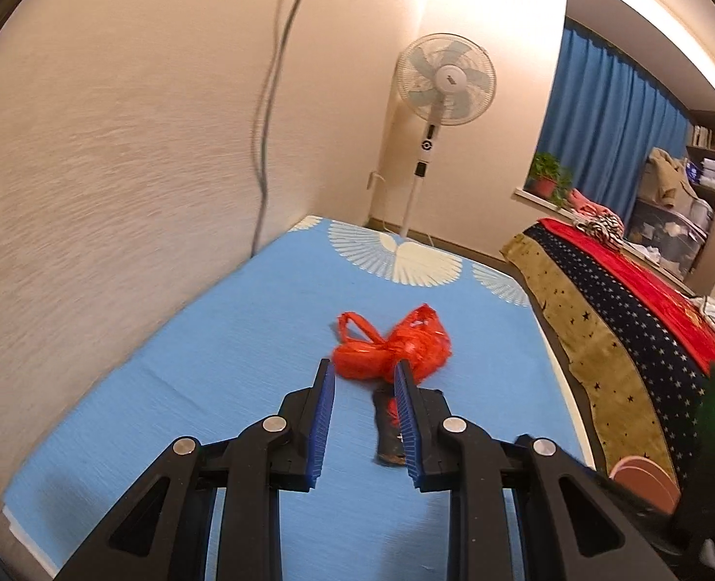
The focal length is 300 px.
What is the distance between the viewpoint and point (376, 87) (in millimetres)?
830

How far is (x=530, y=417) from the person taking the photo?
0.862 ft

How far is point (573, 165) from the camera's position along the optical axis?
1.742 meters

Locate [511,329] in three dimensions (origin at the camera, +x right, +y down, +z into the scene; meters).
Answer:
(0.231, 0.058, 0.410)

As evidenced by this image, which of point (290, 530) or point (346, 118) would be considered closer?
point (290, 530)

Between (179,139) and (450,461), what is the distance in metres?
0.287

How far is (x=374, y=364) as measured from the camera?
0.858ft

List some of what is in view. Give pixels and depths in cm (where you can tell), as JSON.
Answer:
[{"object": "blue-covered table", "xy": [170, 389], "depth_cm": 20.5}, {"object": "pink bin", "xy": [644, 477]}, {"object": "black snack wrapper", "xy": [388, 433], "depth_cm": 22.8}, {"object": "crumpled red plastic bag", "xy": [390, 350], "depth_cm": 26.1}, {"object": "starred blanket", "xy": [634, 316]}, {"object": "standing fan", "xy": [443, 81], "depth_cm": 97.0}]

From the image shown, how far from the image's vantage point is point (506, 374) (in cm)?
32.2

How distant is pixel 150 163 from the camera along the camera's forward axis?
18.4 centimetres

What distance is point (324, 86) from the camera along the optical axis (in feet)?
1.462

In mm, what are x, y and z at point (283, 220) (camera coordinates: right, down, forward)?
(-131, -124, 512)

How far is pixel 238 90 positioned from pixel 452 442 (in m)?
0.343

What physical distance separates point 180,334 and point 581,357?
74.5 centimetres

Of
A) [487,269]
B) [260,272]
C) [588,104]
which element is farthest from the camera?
[588,104]

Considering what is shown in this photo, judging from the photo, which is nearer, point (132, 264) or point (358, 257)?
point (132, 264)

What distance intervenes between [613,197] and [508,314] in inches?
94.23

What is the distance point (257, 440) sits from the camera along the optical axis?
70mm
